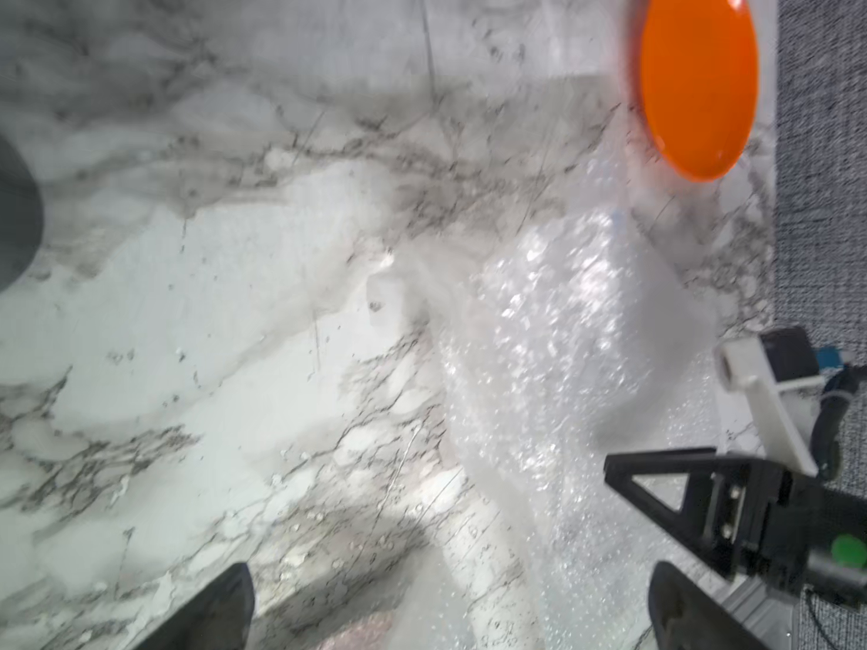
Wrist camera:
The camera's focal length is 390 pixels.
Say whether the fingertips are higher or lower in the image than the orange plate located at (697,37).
lower
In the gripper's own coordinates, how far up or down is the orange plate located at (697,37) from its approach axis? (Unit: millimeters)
up by 162 mm
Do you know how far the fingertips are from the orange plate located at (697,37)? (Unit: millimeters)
423 mm
